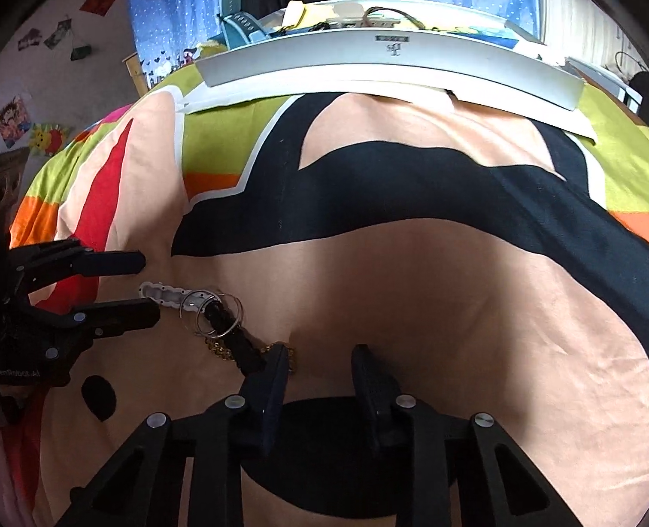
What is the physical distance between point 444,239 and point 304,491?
0.13 metres

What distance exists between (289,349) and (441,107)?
0.18 meters

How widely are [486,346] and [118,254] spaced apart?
0.23 metres

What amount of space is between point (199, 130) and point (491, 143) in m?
0.22

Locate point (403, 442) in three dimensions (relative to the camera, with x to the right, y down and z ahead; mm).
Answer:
(23, 51, 61)

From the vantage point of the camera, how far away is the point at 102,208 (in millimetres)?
206

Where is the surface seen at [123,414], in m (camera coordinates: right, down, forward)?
(-0.111, 0.080, 0.094)

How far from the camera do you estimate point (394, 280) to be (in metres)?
0.11

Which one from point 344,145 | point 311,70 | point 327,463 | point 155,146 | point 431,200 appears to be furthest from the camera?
point 155,146

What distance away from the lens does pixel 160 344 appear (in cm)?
13.5

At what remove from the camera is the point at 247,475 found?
8.7 centimetres

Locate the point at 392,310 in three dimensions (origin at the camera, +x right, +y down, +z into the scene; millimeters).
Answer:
(30, 20, 112)

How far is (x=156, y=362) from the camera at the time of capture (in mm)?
127

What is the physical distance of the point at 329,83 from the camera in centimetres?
16.0

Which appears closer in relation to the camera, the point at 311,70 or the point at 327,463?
the point at 327,463

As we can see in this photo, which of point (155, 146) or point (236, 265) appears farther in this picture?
point (155, 146)

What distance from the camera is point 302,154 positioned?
0.491 ft

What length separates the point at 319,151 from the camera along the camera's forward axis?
5.70 inches

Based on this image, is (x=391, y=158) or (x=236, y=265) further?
(x=236, y=265)

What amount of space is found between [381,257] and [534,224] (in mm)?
88

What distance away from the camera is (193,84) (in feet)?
0.70

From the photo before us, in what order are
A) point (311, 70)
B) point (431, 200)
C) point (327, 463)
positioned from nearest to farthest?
point (327, 463) < point (431, 200) < point (311, 70)

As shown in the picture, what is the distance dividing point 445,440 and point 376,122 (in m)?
0.16
